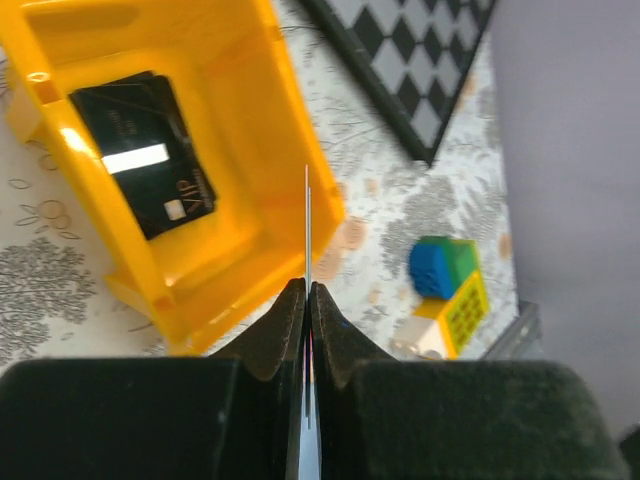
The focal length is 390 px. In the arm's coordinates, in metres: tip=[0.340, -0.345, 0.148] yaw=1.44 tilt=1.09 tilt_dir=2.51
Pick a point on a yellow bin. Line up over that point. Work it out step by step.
Yellow bin: pixel (196, 277)
Going straight down, the gripper lands at: (170, 273)
Gap right in the picture ≈ 0.017 m
Gap up in the picture ≈ -0.003 m
Picture right, in the arm's axes = (cos(yaw), sin(yaw)) = (cos(1.44), sin(1.44)) = (0.130, 0.991)
Picture up, in the arm's axes = (-sin(yaw), cos(yaw)) = (-0.991, 0.130)
Move = gap right × picture right + gap up × picture up = 0.017 × (0.130, 0.991) + (-0.003) × (-0.991, 0.130) = (0.005, 0.016) m
New position = tip + move = (0.340, -0.345) + (0.005, 0.016) = (0.345, -0.329) m
Distance to move = √(0.005² + 0.016²) = 0.017 m
Lined up already (within 0.02 m)? 0.017 < 0.02, so yes
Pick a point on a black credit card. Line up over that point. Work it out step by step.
Black credit card: pixel (132, 115)
Going straight down, the gripper lands at: (170, 273)
Gap right in the picture ≈ -0.028 m
Gap up in the picture ≈ 0.089 m
Picture right, in the arm's axes = (cos(yaw), sin(yaw)) = (cos(1.44), sin(1.44)) = (0.130, 0.991)
Picture up, in the arm's axes = (-sin(yaw), cos(yaw)) = (-0.991, 0.130)
Move = gap right × picture right + gap up × picture up = -0.028 × (0.130, 0.991) + 0.089 × (-0.991, 0.130) = (-0.092, -0.016) m
New position = tip + move = (0.340, -0.345) + (-0.092, -0.016) = (0.248, -0.361) m
Distance to move = √((-0.092)² + (-0.016)²) = 0.093 m
Lined up already (within 0.02 m)? 0.093 ≥ 0.02, so no
